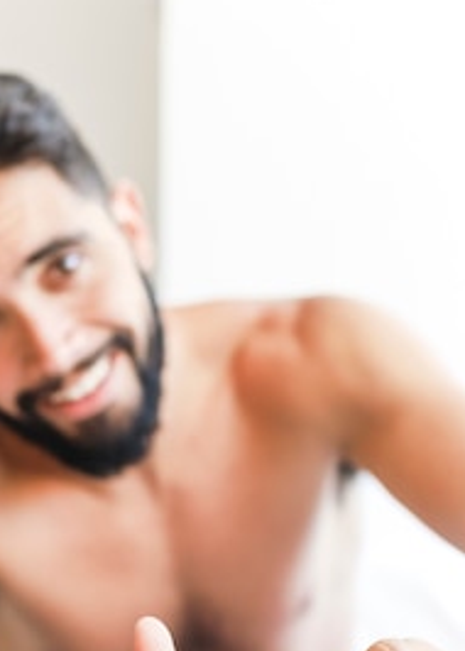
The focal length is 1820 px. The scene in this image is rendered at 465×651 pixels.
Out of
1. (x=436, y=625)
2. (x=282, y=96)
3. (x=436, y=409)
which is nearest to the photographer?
(x=436, y=409)

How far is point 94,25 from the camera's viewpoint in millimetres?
2498

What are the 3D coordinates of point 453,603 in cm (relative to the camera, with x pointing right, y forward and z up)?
(22, 183, -28)

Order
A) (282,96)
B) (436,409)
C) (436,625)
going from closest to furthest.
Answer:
1. (436,409)
2. (436,625)
3. (282,96)

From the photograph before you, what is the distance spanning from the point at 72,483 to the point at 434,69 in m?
0.91

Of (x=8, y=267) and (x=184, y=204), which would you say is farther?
(x=184, y=204)

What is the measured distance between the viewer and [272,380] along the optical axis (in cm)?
141

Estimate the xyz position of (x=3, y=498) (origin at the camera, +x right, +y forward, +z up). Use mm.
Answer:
(-171, 1353, -129)

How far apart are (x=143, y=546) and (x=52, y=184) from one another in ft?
0.92

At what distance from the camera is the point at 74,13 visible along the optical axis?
2500mm

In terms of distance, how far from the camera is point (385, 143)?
2133 mm

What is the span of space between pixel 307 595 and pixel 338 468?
0.10 m

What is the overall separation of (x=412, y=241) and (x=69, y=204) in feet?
2.80

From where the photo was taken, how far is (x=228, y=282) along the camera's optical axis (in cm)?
215

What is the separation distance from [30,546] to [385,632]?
556 millimetres

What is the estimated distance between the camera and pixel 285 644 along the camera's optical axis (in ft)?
4.59

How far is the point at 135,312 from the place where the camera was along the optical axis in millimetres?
1349

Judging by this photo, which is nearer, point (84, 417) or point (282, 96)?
point (84, 417)

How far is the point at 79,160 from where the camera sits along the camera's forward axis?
1.36 meters

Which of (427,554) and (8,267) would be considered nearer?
(8,267)

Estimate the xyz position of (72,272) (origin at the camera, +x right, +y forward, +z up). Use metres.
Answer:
(-0.11, 1.30, 0.04)

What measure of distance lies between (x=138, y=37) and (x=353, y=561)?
3.81 ft

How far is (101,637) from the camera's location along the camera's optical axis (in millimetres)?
1344
